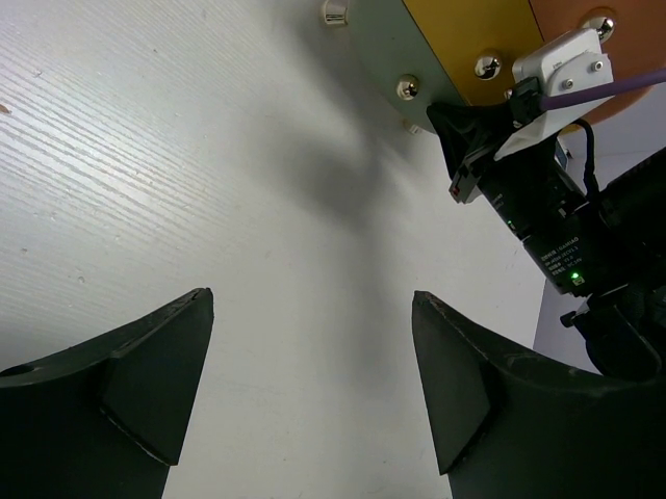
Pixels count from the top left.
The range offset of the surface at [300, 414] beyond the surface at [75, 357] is 30.1 cm.
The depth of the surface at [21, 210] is 23.4 cm.
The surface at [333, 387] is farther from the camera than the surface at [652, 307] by 16.0 cm.
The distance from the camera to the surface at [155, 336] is 10.1 cm.
